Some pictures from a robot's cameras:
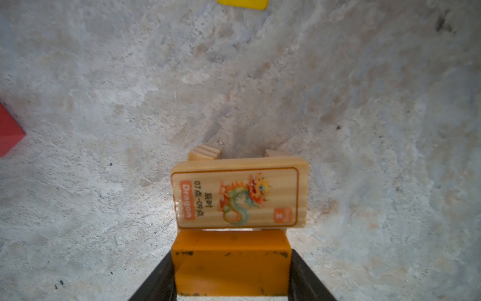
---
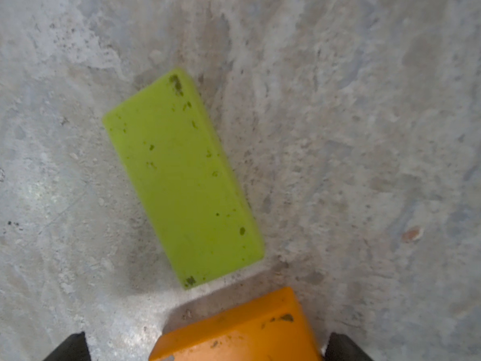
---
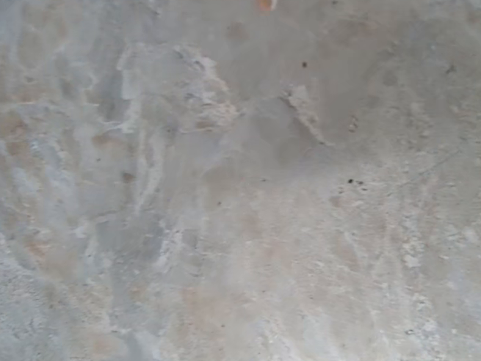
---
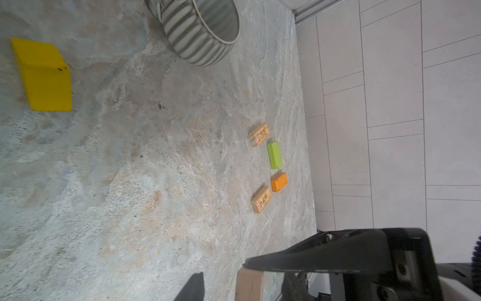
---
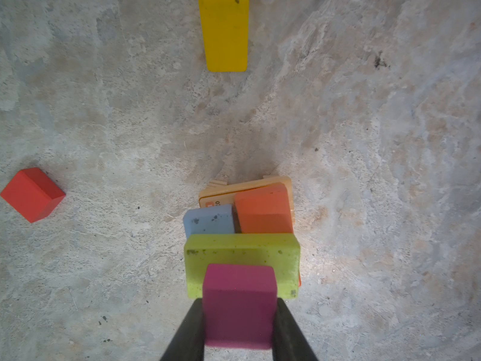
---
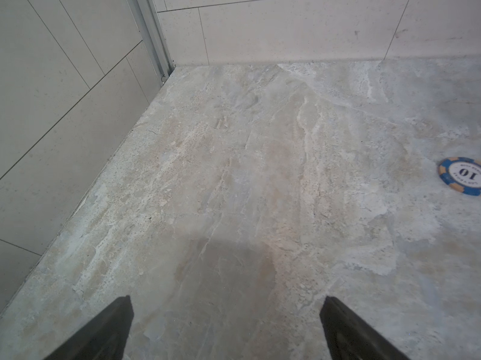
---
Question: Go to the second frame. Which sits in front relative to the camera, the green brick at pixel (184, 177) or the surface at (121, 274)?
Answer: green brick at pixel (184, 177)

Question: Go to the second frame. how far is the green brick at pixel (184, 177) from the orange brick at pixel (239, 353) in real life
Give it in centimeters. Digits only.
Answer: 5.9

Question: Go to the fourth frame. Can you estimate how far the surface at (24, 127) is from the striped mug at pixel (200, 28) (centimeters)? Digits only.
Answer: 19.9

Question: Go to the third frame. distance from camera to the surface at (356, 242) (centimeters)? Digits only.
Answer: 15.3

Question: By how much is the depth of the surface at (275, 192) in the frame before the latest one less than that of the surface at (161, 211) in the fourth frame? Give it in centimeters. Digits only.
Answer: 15.2

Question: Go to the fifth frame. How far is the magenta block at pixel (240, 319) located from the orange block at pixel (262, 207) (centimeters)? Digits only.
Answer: 5.2

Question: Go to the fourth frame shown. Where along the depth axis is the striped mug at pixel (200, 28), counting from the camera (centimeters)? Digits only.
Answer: 25.4

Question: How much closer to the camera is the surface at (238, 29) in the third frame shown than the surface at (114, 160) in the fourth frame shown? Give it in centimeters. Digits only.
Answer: 6.8

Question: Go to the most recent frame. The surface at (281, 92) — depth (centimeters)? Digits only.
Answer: 31.0

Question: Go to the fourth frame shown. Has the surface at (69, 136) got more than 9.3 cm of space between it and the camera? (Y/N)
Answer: Y

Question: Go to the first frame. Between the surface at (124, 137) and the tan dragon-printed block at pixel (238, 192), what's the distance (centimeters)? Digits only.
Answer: 9.3

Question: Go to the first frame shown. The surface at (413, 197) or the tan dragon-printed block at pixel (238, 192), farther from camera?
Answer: surface at (413, 197)

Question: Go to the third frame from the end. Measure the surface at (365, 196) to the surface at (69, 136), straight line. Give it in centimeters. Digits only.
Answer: 75.6

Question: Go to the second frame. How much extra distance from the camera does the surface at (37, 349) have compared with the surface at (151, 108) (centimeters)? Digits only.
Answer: 3.3

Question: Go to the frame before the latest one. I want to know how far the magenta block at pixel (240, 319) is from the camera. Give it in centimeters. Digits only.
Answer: 8.0

